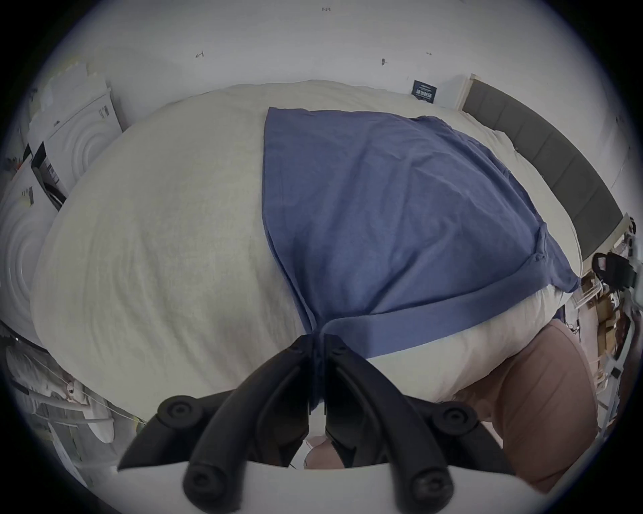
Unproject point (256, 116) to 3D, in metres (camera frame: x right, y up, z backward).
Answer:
(-0.142, 0.307, -0.321)

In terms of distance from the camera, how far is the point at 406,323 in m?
0.14

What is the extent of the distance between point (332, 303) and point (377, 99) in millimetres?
698

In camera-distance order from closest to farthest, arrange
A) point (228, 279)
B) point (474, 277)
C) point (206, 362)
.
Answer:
point (206, 362) → point (228, 279) → point (474, 277)

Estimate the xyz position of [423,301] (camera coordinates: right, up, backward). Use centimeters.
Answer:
(9.3, -4.0, -15.6)

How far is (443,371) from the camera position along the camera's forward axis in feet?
0.42

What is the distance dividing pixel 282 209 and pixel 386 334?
0.15 metres

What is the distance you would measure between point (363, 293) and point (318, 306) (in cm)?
3.9

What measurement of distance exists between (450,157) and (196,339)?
1.628ft

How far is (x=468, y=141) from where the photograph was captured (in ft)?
1.28

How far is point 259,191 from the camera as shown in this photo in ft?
0.65

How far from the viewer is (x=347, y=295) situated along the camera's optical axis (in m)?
0.15

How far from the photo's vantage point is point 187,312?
0.13 metres

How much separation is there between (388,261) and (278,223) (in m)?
0.11

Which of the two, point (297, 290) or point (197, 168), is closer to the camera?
point (297, 290)

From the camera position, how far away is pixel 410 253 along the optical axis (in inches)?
6.91

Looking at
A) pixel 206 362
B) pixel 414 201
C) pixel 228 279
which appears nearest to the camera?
pixel 206 362

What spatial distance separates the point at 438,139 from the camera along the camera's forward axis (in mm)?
342

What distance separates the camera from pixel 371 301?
15.3cm

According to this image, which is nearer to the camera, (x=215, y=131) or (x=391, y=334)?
(x=391, y=334)

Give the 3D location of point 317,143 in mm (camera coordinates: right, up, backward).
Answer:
(-6, 175, -258)

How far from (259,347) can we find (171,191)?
0.23 m

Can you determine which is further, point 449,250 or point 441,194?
point 441,194
